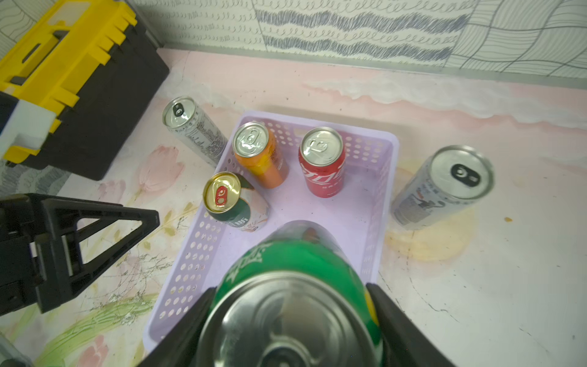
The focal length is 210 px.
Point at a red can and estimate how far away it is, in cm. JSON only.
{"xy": [321, 154], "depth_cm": 26.5}
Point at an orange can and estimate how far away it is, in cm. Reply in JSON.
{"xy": [257, 153], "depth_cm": 28.2}
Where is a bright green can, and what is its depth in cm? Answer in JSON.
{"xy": [290, 273], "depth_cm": 6.4}
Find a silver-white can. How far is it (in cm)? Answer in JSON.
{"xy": [453, 179], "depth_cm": 19.5}
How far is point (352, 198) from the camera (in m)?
0.35
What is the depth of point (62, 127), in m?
0.39
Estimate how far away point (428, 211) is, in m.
0.23
